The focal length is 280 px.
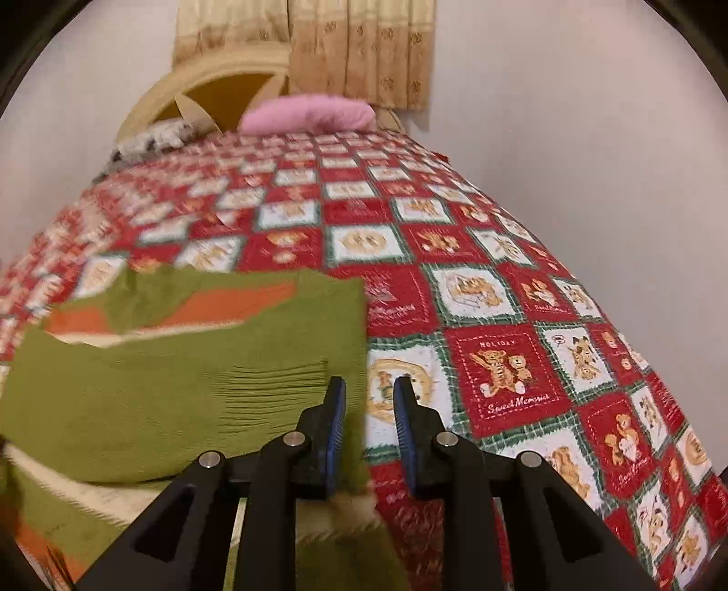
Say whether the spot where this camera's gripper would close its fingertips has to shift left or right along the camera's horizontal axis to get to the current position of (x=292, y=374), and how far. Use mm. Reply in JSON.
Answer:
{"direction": "left", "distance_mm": 48}

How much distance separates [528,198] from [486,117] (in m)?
0.636

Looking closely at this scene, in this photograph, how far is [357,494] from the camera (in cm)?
11.6

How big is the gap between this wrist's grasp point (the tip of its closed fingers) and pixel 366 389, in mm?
43

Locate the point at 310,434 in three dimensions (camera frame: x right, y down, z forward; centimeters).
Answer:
(-1.8, 3.9, 8.3)

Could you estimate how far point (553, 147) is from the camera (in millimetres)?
983

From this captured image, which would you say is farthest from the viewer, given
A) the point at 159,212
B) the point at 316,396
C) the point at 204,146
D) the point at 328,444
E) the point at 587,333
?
the point at 204,146

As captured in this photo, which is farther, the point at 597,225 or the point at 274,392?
the point at 597,225

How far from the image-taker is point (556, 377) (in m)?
0.188

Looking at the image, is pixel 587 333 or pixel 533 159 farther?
pixel 533 159

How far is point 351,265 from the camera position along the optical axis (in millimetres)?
278

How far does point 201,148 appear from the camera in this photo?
829 mm

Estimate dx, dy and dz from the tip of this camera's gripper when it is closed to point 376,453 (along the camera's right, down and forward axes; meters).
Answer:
(0.004, 0.043, 0.017)

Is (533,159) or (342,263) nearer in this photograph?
(342,263)

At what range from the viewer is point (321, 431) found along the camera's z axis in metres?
0.085

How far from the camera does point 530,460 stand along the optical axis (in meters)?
0.065

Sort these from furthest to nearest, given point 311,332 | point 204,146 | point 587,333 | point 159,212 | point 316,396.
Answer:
point 204,146 → point 159,212 → point 587,333 → point 311,332 → point 316,396

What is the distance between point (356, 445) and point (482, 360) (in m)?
0.116

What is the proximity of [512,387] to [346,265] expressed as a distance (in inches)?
7.43

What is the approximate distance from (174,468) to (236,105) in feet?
5.519

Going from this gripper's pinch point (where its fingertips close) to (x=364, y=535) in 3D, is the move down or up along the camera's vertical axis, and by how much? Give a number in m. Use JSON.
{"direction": "down", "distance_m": 0.068}

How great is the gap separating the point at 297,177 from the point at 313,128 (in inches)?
24.10

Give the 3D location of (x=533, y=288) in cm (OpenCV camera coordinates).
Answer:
(18.9, -2.8, 27.9)

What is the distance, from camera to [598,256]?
2.968 feet

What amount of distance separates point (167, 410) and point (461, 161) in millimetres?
1926

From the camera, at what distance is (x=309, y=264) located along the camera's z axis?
0.277 metres

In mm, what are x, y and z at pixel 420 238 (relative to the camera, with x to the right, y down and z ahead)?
(65, -90, 328)
